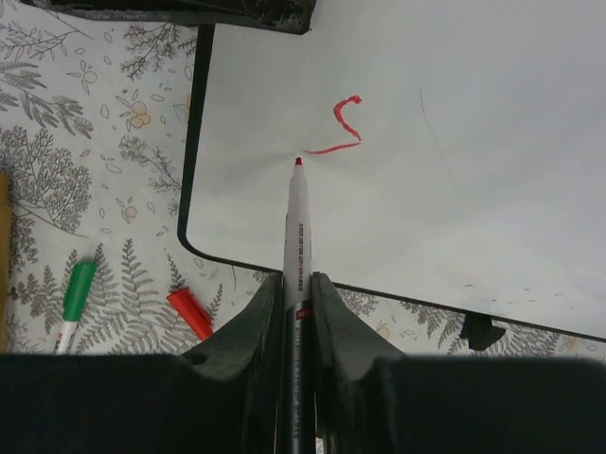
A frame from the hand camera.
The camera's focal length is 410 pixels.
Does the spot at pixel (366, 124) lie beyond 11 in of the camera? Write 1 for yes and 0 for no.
0
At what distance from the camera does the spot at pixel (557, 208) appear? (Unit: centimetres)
21.6 cm
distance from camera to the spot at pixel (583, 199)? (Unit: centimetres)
20.9 cm
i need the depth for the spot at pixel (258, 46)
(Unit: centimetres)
15.2 cm
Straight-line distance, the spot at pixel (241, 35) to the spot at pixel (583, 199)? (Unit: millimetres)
185 mm
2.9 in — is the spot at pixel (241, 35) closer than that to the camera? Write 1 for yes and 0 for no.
0
